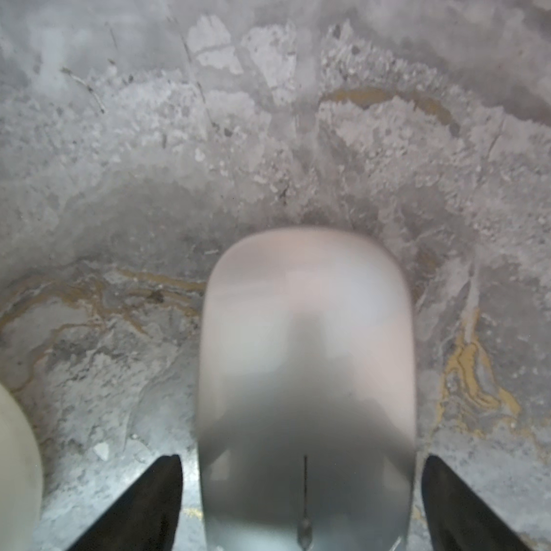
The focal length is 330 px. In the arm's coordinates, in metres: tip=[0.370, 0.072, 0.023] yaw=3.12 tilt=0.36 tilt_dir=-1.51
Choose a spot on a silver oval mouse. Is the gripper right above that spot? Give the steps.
Silver oval mouse: at (318, 526)
Where the gripper would land: (303, 472)
Offset right in the image ≈ 0.004 m
Offset up in the image ≈ -0.005 m
Image right, in the arm's axes = (cos(yaw), sin(yaw)) = (cos(3.12), sin(3.12)) = (-1.000, 0.022)
Image up, in the arm's axes = (-sin(yaw), cos(yaw)) = (-0.022, -1.000)
Move = offset right × image right + offset up × image up = 0.004 × (-1.000, 0.022) + (-0.005) × (-0.022, -1.000) = (-0.004, 0.005) m
Target = tip + move = (0.370, 0.072) + (-0.004, 0.005) = (0.366, 0.077) m
Distance to move = √((-0.004)² + 0.005²) = 0.006 m
Lined up (within 0.02 m)? 0.006 < 0.02, so yes
